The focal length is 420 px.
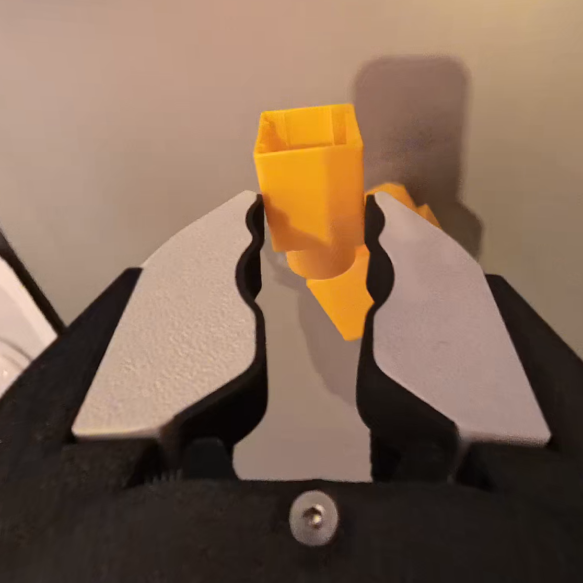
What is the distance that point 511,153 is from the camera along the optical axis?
0.169 metres

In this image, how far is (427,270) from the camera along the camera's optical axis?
0.093 meters

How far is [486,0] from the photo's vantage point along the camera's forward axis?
14.0 cm

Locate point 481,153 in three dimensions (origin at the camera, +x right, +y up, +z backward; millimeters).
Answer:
(85, 63, -173)

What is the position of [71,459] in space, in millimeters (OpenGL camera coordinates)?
(-30, -22, -66)

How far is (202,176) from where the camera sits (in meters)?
0.227

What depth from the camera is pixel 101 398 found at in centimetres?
7.2

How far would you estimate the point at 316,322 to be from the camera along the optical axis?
0.259 meters

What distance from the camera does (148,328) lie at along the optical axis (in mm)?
83

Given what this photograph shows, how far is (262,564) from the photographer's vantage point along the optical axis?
0.052 metres

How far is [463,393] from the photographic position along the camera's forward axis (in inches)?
2.78

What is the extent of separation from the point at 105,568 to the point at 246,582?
1.5cm

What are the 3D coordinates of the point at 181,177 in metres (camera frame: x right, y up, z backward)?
(-0.060, 0.067, -0.232)
